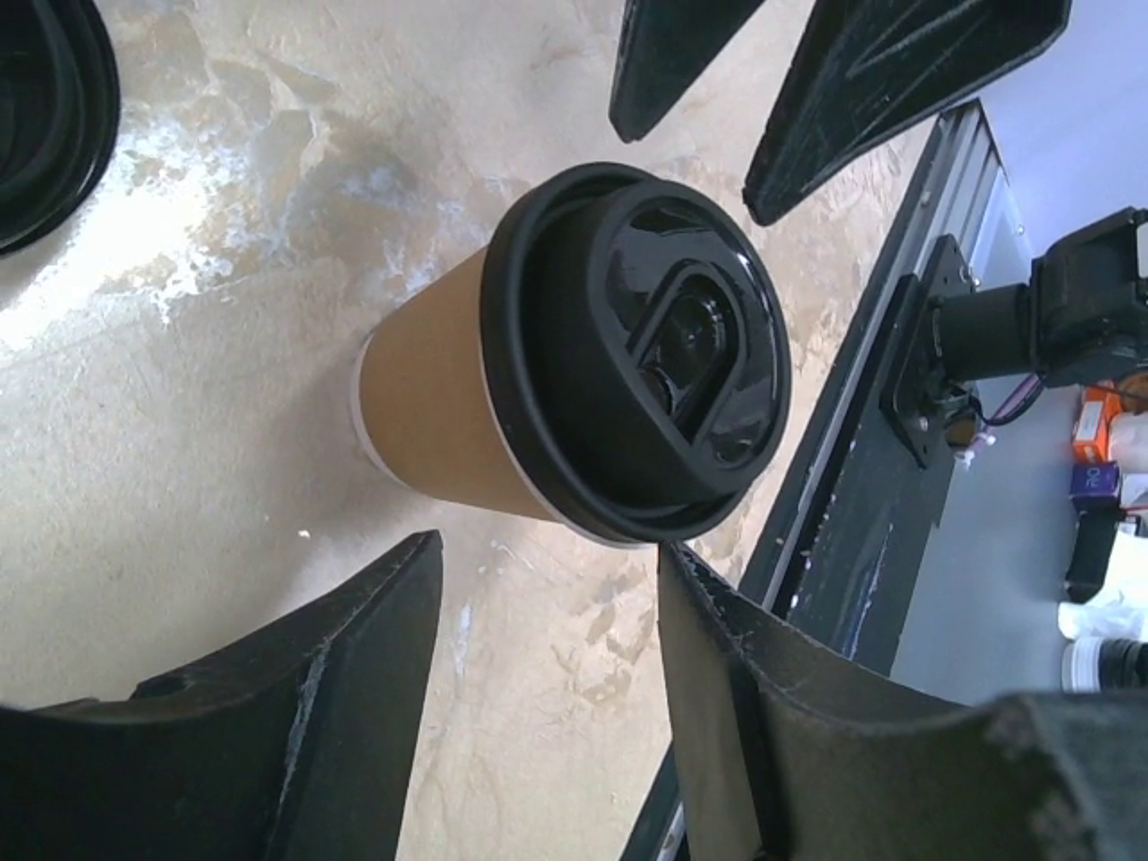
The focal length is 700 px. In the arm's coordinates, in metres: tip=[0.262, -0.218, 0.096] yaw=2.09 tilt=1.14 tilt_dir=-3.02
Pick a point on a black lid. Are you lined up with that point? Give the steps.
Black lid: at (635, 348)
Where the gripper would land if lowered vertically: (370, 548)
Gap right in the image ≈ 0.003 m
Gap up in the image ≈ 0.040 m
Image right, in the arm's axes = (cos(yaw), sin(yaw)) = (cos(2.09), sin(2.09)) = (-0.496, 0.868)
Image up, in the arm's axes = (-sin(yaw), cos(yaw)) = (-0.868, -0.496)
Move = gap right × image right + gap up × image up = 0.003 × (-0.496, 0.868) + 0.040 × (-0.868, -0.496) = (-0.036, -0.017) m
Goal = tip + move = (0.262, -0.218) + (-0.036, -0.017) = (0.226, -0.235) m
Length of the move = √((-0.036)² + (-0.017)²) = 0.040 m
Lined up (within 0.02 m)? 0.040 ≥ 0.02, so no
